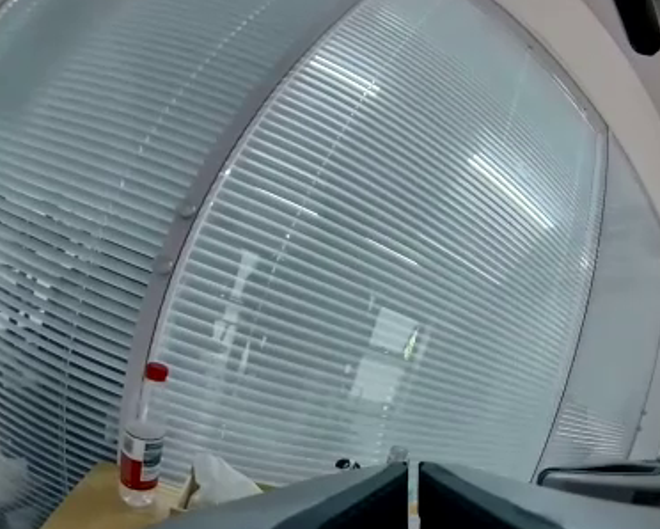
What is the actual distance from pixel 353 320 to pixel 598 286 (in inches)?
36.68

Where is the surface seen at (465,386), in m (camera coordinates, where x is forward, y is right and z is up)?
(0.528, 0.313, -0.282)

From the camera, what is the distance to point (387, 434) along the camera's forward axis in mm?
482

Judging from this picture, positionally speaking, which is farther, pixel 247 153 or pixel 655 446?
pixel 655 446

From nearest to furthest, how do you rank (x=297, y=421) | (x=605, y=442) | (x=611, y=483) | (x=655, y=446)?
(x=611, y=483) → (x=297, y=421) → (x=605, y=442) → (x=655, y=446)

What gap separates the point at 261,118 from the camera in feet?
1.78

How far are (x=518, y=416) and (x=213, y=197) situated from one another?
905mm

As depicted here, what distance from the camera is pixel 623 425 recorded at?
61.9 centimetres

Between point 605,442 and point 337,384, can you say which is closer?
point 337,384

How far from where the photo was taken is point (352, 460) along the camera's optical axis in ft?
1.50

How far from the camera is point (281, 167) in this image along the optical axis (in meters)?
0.54

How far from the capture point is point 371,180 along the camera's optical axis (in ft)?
1.86

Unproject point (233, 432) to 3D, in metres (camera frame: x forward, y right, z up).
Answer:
(0.443, -0.197, -0.293)

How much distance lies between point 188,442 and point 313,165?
567 mm

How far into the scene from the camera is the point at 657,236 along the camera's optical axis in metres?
0.86

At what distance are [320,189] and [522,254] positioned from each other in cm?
54.6

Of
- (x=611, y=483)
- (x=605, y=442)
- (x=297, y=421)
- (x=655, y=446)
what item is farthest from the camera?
(x=655, y=446)

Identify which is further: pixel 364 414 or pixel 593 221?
pixel 593 221

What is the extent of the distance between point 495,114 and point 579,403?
102.2cm

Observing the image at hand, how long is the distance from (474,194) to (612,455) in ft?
4.73

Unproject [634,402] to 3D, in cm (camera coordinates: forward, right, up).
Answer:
(65.7, 151.6, -61.8)

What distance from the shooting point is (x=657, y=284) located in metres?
0.81

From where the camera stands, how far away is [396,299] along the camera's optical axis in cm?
53.5
